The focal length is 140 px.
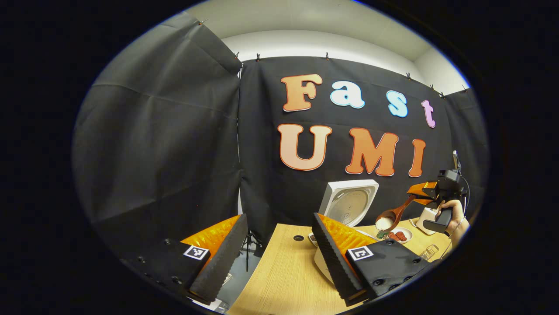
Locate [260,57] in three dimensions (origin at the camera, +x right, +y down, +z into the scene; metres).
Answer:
(-0.150, -0.931, 0.857)

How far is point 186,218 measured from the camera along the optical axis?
43.5 cm

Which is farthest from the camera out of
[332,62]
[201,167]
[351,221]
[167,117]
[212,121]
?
[332,62]

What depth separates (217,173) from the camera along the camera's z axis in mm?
683

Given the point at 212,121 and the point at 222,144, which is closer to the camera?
the point at 212,121

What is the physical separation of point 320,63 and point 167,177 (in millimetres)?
1156

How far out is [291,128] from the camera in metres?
0.85

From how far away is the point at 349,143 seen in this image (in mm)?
746

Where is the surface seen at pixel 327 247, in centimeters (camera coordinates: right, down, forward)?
(3.8, 8.0, 8.4)

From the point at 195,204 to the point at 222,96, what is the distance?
26.57 inches

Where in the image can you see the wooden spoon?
[395, 214]

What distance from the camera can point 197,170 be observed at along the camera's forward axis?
21.04 inches

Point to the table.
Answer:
[284,280]

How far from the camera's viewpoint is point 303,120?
2.700 feet

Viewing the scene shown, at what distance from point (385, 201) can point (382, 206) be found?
0.138 feet

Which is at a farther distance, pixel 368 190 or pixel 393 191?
pixel 393 191

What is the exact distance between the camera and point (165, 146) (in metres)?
0.37

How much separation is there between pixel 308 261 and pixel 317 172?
0.57 metres

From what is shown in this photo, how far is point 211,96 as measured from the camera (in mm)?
602
